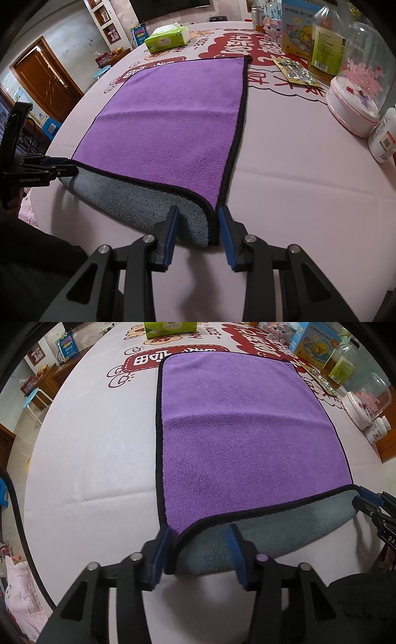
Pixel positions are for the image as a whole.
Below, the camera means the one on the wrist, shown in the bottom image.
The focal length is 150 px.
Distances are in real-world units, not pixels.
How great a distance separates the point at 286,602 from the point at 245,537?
0.357 ft

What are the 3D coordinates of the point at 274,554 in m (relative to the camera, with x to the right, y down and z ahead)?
(0.073, 0.061, 0.122)

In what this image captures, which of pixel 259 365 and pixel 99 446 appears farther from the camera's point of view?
pixel 259 365

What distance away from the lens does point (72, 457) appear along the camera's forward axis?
0.148m

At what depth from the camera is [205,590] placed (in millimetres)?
122

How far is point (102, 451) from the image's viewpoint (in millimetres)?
150

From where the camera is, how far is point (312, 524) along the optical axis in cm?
12.7

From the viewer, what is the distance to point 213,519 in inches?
4.73

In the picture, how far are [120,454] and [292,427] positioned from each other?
217mm

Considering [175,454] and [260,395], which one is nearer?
[175,454]

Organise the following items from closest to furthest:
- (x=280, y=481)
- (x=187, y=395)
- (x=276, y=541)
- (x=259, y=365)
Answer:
(x=276, y=541), (x=280, y=481), (x=187, y=395), (x=259, y=365)

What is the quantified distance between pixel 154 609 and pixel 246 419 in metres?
0.231

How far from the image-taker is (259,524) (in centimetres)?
12.6

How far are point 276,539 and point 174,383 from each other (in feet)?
0.730

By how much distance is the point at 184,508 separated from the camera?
135mm

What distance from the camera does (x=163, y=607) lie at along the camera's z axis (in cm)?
11.6

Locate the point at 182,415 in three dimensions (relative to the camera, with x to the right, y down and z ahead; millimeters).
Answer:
(-16, -84, 157)

